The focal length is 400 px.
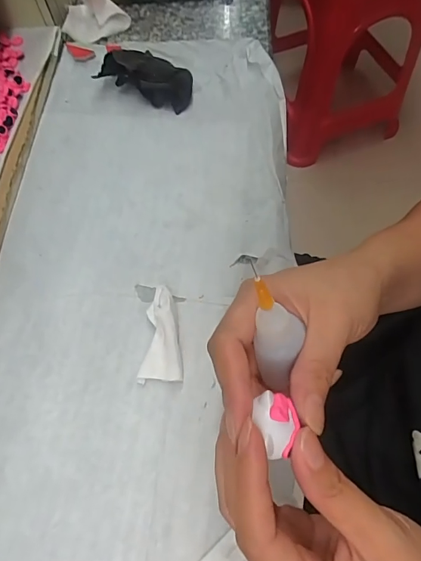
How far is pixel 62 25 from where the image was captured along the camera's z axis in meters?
0.43

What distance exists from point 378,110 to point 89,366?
1336 millimetres

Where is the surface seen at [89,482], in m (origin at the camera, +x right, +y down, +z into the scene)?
(-0.076, 0.127, 0.252)

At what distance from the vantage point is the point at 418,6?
44.63 inches

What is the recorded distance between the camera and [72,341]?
29.0 centimetres

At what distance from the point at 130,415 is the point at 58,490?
0.06 m

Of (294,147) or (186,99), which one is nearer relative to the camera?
(186,99)

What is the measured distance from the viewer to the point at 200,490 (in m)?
0.25

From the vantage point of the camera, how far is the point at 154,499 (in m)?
0.25

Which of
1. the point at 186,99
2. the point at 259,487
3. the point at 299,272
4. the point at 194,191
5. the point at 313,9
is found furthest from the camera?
the point at 313,9

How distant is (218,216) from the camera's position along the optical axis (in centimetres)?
33.5

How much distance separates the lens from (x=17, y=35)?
401mm

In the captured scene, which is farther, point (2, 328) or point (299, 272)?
point (2, 328)

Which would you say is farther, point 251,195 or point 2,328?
point 251,195

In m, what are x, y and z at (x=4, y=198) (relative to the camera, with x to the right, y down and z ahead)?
(-0.170, -0.067, 0.331)

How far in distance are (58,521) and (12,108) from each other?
33.4 centimetres

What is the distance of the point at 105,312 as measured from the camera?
11.78 inches

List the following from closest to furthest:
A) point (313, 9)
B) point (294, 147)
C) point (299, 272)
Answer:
point (299, 272), point (313, 9), point (294, 147)

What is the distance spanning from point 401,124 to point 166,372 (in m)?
1.52

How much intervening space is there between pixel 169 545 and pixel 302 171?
1.28 meters

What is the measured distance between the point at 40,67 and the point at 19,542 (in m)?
0.40

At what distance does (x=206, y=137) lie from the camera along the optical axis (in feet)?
1.21

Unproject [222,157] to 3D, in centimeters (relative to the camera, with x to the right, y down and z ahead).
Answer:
(1.0, -11.0, 35.7)
